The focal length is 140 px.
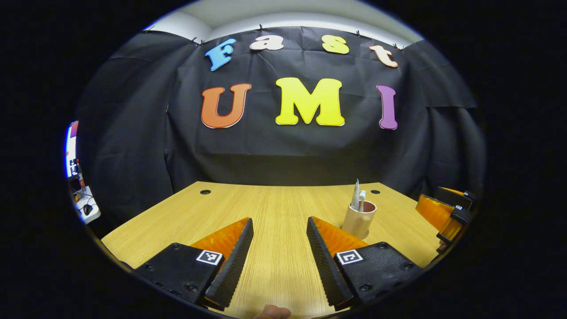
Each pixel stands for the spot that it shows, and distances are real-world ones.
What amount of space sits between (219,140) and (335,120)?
1.819 ft

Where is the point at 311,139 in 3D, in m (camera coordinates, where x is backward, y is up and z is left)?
(-0.606, 0.116, -0.131)

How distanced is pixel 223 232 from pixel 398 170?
33.59 inches

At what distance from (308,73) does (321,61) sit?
122 millimetres

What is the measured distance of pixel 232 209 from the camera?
432mm

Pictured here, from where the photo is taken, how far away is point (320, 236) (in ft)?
0.303

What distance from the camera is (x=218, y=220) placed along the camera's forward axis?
0.361m

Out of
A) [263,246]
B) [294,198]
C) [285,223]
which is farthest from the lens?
[294,198]

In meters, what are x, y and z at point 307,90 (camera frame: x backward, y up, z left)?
(-0.562, 0.376, -0.117)

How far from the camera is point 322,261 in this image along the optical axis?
69 millimetres

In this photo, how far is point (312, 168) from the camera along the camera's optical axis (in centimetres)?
62.7

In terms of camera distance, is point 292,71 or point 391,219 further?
point 292,71

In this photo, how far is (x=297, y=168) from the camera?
627mm

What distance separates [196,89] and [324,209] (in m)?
0.900

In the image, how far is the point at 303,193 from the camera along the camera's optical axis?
57.5cm

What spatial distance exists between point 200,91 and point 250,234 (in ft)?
2.663

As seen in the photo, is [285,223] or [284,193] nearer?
[285,223]

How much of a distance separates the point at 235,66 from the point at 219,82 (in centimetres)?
13.3

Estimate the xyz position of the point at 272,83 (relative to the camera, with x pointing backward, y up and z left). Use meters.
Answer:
(-0.570, 0.425, 0.044)

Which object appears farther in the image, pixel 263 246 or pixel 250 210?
pixel 250 210

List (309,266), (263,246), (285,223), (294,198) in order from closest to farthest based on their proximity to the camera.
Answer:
(309,266) < (263,246) < (285,223) < (294,198)

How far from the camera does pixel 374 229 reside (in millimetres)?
284

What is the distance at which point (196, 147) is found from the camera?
24.49 inches
